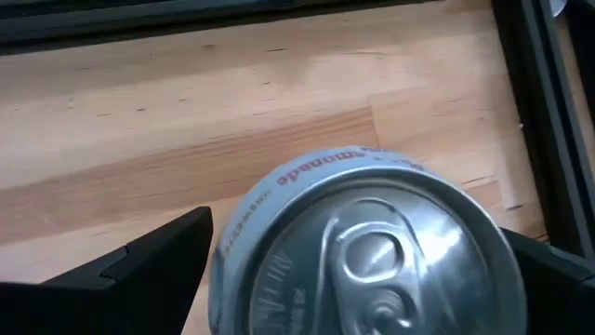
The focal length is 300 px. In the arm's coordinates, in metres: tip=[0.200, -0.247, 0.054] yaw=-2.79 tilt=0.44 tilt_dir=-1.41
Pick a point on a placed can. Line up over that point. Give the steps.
Placed can: at (363, 251)
Going straight down, the gripper lands at: (332, 218)
Gap right in the picture ≈ -0.004 m
Gap up in the picture ≈ -0.002 m
Picture right, in the arm's axes = (cos(yaw), sin(yaw)) = (cos(-2.79), sin(-2.79)) = (-0.939, -0.344)
Picture up, in the arm's axes = (-sin(yaw), cos(yaw)) = (0.344, -0.939)
Move = gap right · picture right + gap up · picture up = -0.004 · (-0.939, -0.344) + (-0.002) · (0.344, -0.939) = (0.003, 0.003) m
Goal = tip + move = (0.200, -0.247) + (0.003, 0.003) = (0.203, -0.244) m
Distance to move = √(0.003² + 0.003²) = 0.004 m
Lined up to begin with (within 0.02 m)? 0.004 < 0.02, so yes
